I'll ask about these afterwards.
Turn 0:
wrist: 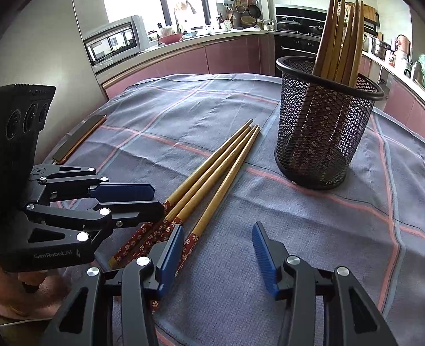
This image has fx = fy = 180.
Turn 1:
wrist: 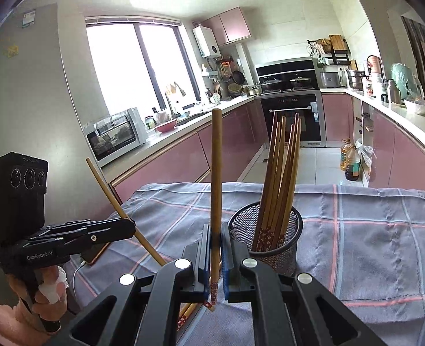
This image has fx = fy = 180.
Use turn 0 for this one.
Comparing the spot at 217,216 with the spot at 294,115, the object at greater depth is the spot at 217,216.
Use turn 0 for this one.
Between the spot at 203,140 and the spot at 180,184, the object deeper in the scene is the spot at 203,140.
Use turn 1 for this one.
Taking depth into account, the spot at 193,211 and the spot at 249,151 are 178.7 centimetres apart.
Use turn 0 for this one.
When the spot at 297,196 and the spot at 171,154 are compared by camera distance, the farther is the spot at 171,154.
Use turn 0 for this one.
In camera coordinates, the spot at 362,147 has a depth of 15.7 centimetres.
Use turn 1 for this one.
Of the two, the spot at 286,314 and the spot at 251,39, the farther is the spot at 251,39.
